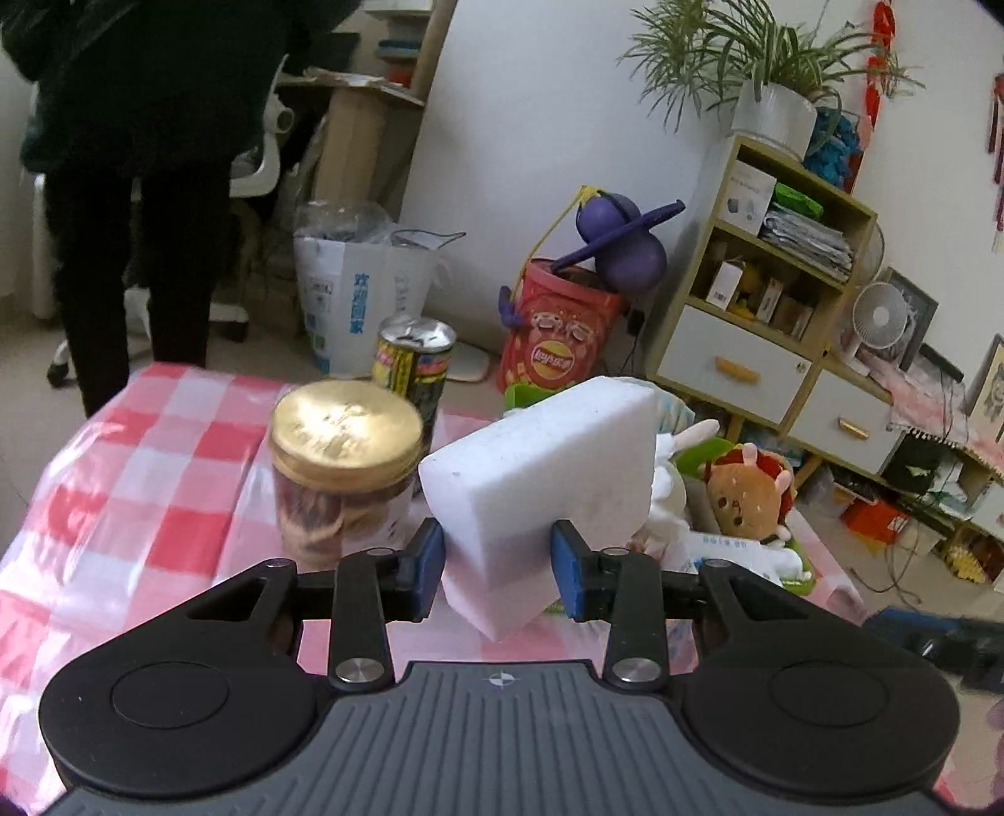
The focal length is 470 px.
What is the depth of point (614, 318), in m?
1.102
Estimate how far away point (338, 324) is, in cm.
102.3
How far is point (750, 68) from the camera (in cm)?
70.7
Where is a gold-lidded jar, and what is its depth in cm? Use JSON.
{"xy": [343, 440], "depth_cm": 22.3}
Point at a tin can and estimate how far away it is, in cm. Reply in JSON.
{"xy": [413, 346], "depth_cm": 28.7}
